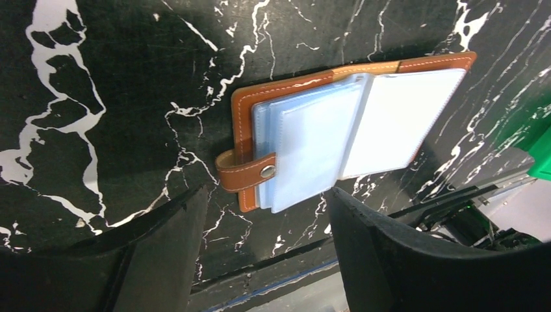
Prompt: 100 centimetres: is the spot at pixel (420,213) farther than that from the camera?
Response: No.

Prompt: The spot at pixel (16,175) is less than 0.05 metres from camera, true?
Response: No.

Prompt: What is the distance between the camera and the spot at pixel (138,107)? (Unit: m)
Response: 0.123 metres.

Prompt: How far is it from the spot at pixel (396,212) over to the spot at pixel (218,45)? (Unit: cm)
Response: 34.8 centimetres.

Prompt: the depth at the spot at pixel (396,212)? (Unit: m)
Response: 0.381 metres.

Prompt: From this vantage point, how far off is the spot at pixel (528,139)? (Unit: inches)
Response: 15.8 inches.

